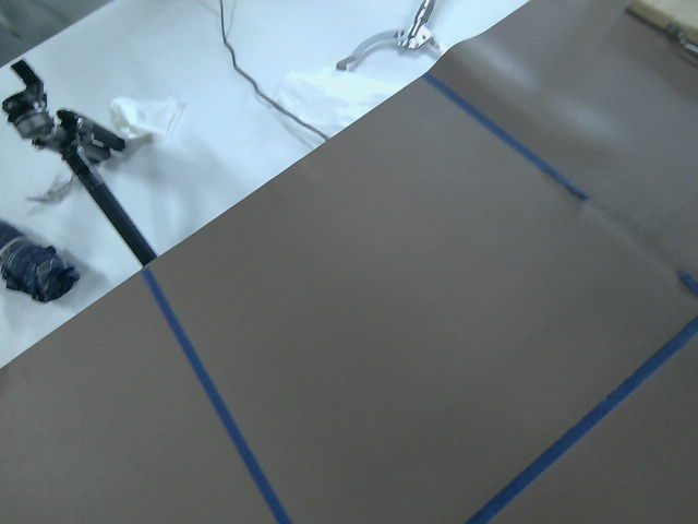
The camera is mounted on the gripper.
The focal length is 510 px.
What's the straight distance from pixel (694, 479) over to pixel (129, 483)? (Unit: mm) about 466 millimeters
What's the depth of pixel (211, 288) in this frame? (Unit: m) about 0.535 meters
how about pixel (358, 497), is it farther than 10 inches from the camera yes
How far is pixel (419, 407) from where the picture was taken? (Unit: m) about 0.442 meters
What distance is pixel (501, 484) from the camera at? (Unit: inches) about 15.9 inches
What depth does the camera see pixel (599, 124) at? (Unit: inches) about 21.5 inches
